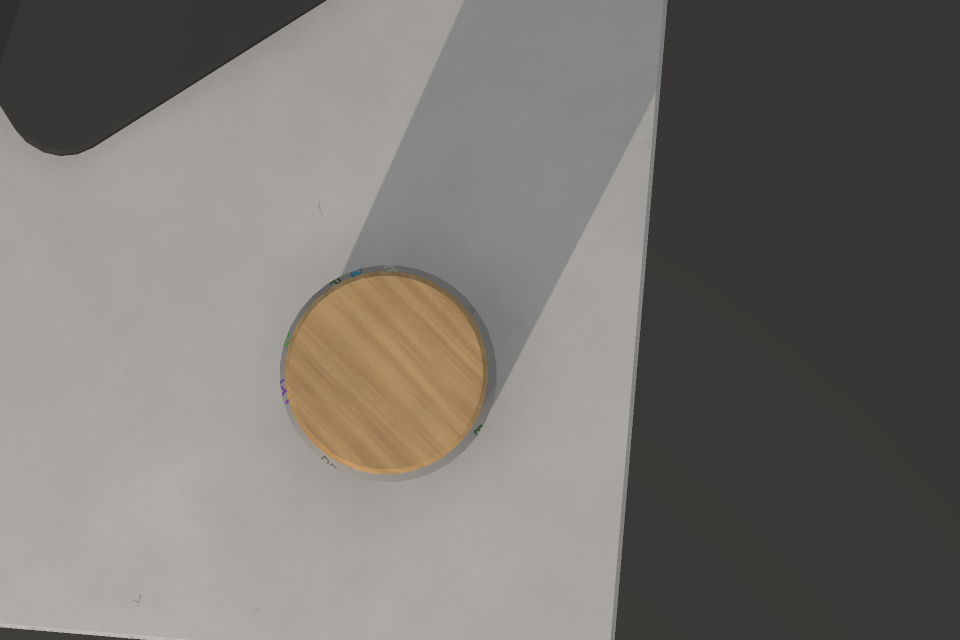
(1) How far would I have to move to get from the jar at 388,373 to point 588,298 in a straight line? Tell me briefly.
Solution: ~180 millimetres
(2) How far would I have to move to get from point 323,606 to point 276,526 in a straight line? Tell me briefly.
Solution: ~43 millimetres
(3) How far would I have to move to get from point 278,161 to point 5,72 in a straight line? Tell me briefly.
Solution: ~132 millimetres
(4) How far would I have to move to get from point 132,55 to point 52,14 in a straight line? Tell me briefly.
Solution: ~42 millimetres
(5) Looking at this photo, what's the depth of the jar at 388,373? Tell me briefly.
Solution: 969 millimetres, roughly.
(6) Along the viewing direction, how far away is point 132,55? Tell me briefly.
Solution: 1118 millimetres, roughly.
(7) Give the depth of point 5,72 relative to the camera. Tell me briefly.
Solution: 1118 millimetres from the camera.
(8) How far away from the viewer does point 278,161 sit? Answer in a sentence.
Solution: It's 1126 millimetres away.
